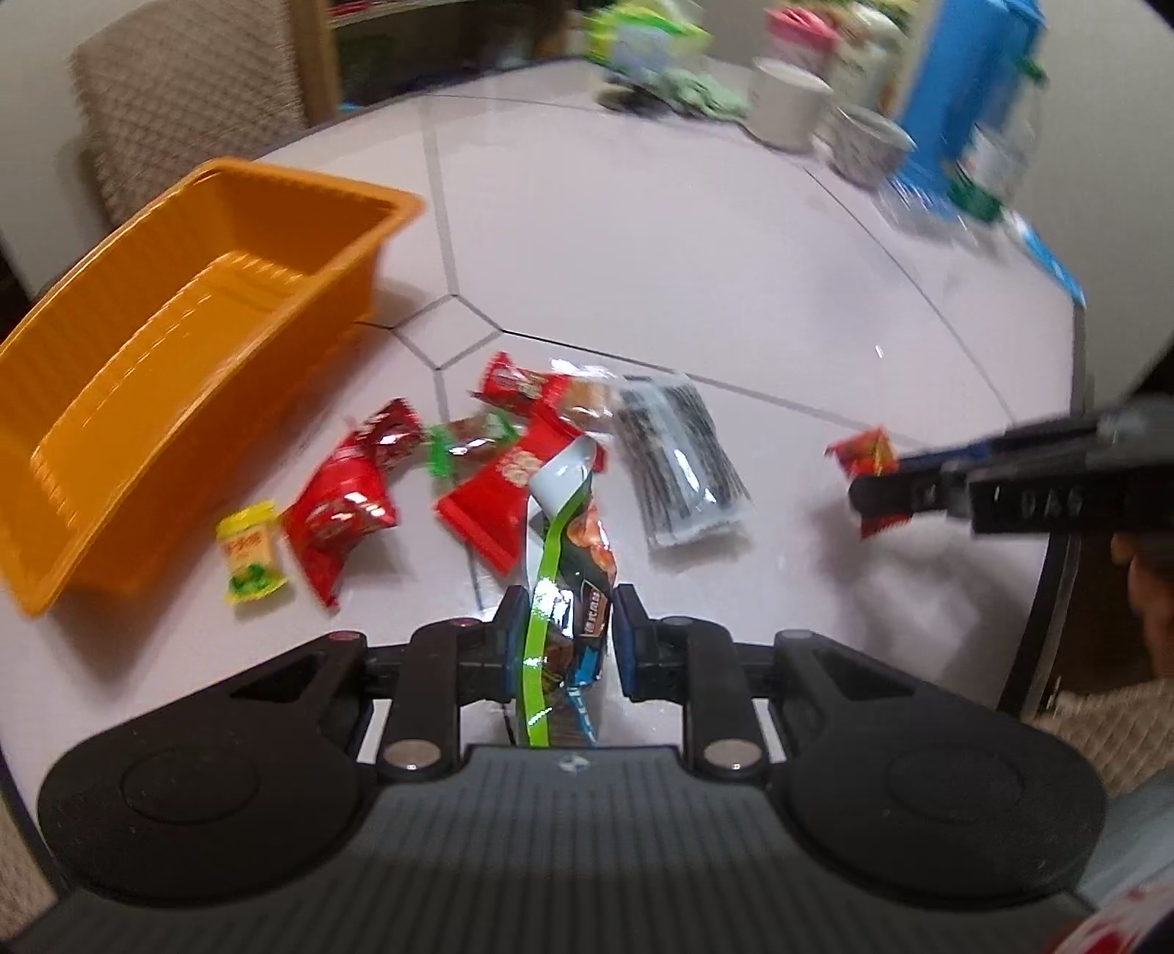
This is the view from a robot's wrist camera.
1. If the camera's axes are x right, y down, z forward, what are the coordinates of the green-edged snack packet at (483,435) relative to the camera, in inches?
-1.6, -0.5, 9.4
